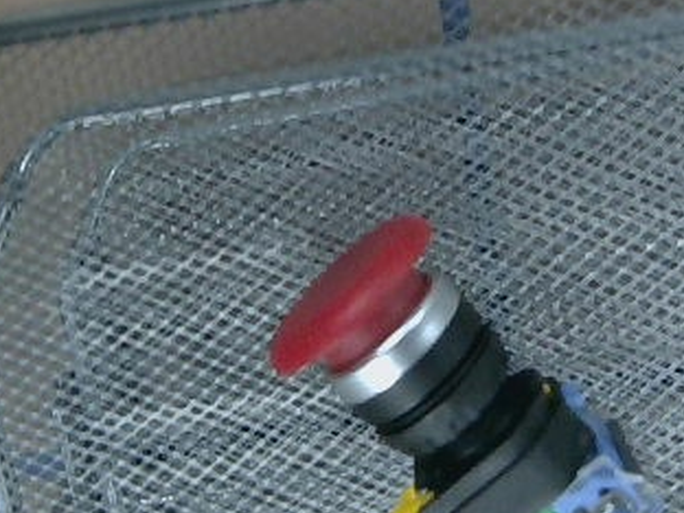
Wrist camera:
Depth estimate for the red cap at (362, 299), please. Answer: It's 22.3 cm away.
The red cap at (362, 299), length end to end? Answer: Around 4.7 cm long.
